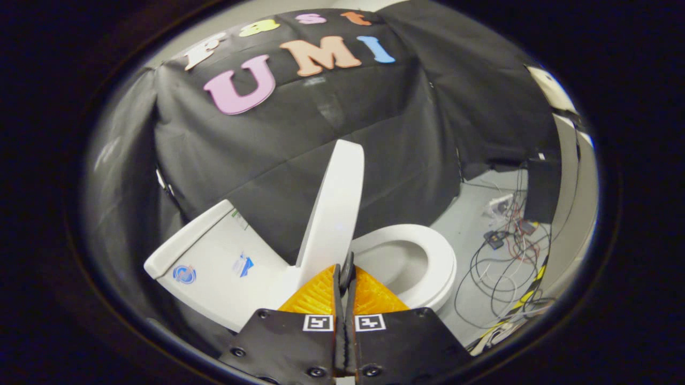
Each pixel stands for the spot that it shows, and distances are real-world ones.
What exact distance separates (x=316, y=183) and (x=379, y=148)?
0.35 metres

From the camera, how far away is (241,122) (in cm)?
53.8

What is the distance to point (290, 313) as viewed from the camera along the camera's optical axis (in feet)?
0.22

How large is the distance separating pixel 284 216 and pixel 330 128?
46.3cm

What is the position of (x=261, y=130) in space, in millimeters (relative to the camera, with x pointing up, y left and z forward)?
(308, 331, 578)

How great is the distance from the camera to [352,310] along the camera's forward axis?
0.08m

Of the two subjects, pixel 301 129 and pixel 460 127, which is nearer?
pixel 301 129

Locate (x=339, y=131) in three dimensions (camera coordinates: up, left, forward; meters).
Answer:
(0.330, 0.031, 0.693)

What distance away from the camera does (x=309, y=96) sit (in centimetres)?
59.6

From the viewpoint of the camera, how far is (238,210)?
1.977ft

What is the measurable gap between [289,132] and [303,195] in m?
0.30

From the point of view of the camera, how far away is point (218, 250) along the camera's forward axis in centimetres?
28.3

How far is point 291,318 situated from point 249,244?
41.7 centimetres

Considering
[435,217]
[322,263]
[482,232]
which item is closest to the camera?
[322,263]

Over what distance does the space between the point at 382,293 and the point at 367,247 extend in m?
0.36

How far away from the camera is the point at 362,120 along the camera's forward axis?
2.344ft

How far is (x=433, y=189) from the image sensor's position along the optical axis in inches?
36.63

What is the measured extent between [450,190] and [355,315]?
114.4cm

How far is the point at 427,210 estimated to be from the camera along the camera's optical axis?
0.95 metres

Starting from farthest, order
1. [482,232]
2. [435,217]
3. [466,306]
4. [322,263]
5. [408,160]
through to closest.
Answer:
[435,217]
[408,160]
[482,232]
[466,306]
[322,263]

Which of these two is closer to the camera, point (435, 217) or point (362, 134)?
point (362, 134)

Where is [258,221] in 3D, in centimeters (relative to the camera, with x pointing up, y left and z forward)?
(-10.3, 35.6, 64.1)

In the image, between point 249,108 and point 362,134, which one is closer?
point 249,108
